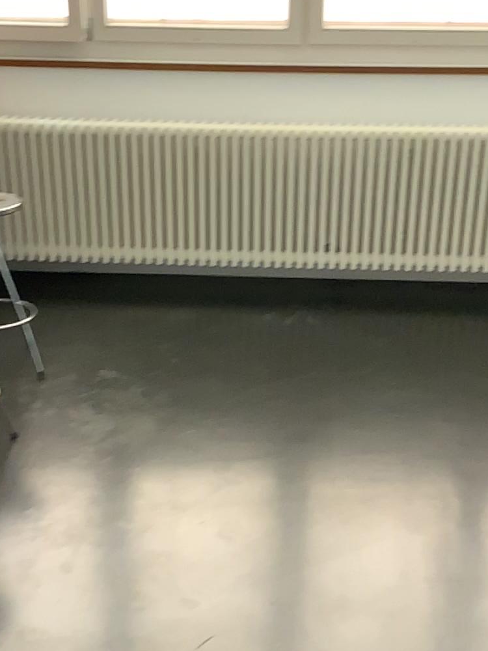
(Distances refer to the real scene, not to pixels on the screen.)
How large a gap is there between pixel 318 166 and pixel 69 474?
188 cm

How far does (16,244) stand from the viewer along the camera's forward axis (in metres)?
4.53

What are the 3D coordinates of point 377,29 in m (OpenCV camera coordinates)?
(0.54, -1.20, 4.26)

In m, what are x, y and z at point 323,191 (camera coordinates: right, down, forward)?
(0.33, -0.56, 4.35)

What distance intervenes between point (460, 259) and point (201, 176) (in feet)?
3.76

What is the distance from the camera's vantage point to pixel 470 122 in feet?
13.9

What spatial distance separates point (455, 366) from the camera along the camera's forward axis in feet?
12.1

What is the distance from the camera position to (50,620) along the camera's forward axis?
2.38 meters

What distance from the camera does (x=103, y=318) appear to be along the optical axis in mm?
4127

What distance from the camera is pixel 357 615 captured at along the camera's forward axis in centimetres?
241

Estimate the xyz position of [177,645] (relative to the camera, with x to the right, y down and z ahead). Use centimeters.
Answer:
(-15, 72, 231)

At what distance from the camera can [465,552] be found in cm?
265

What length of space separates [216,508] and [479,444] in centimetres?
87

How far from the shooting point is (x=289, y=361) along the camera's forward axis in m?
3.74

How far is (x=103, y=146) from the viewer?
4.31 m
